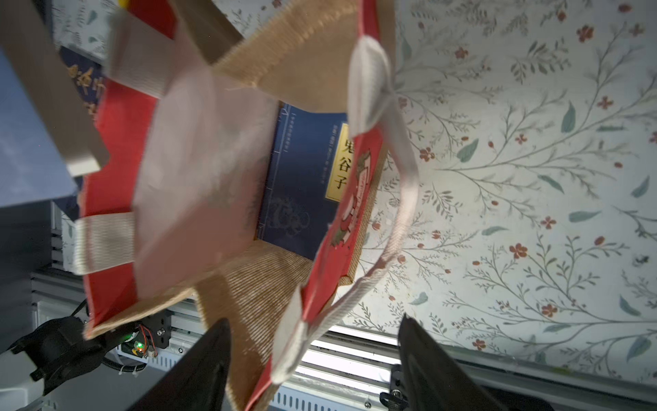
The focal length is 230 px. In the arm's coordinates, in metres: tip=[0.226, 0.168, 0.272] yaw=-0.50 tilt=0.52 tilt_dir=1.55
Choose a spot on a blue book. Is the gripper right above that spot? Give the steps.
Blue book: pixel (313, 147)
Where the gripper would land: (364, 236)
Error right in the image ≈ -0.056 m
Error up in the image ≈ 0.112 m
Image right, in the arm's axes = (cos(yaw), sin(yaw)) = (cos(-0.50), sin(-0.50)) = (0.878, -0.479)
Image up, in the arm's axes = (-sin(yaw), cos(yaw)) = (0.479, 0.878)
Move = error right × image right + error up × image up = -0.056 × (0.878, -0.479) + 0.112 × (0.479, 0.878) = (0.004, 0.125) m
Target = tip + move = (0.226, 0.168) + (0.004, 0.125) = (0.230, 0.293) m
Length of the move = √(0.004² + 0.125²) = 0.125 m
Lined up (within 0.02 m)? 0.125 ≥ 0.02, so no
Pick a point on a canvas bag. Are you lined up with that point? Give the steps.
Canvas bag: pixel (247, 284)
Where the gripper would land: (364, 236)
Error right in the image ≈ -0.088 m
Error up in the image ≈ -0.018 m
Image right, in the arm's axes = (cos(yaw), sin(yaw)) = (cos(-0.50), sin(-0.50)) = (0.878, -0.479)
Image up, in the arm's axes = (-sin(yaw), cos(yaw)) = (0.479, 0.878)
Move = error right × image right + error up × image up = -0.088 × (0.878, -0.479) + (-0.018) × (0.479, 0.878) = (-0.086, 0.026) m
Target = tip + move = (0.226, 0.168) + (-0.086, 0.026) = (0.140, 0.194) m
Length of the move = √((-0.086)² + 0.026²) = 0.090 m
Lined up (within 0.02 m)? 0.090 ≥ 0.02, so no
